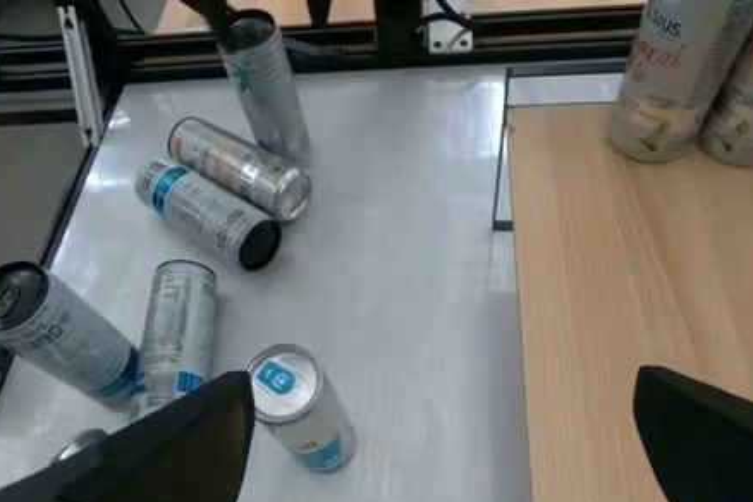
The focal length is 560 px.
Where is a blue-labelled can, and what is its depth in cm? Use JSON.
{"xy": [26, 310], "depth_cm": 36.1}
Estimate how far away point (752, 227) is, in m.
0.35
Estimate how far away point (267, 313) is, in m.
0.52
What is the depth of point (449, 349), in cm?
48.9
